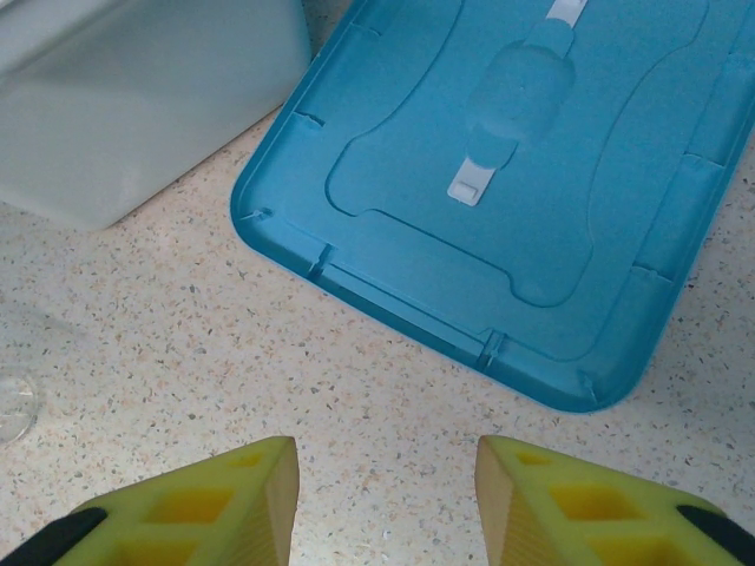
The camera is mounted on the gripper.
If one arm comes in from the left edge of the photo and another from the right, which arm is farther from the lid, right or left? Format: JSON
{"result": "left"}
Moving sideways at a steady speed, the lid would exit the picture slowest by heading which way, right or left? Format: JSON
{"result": "left"}
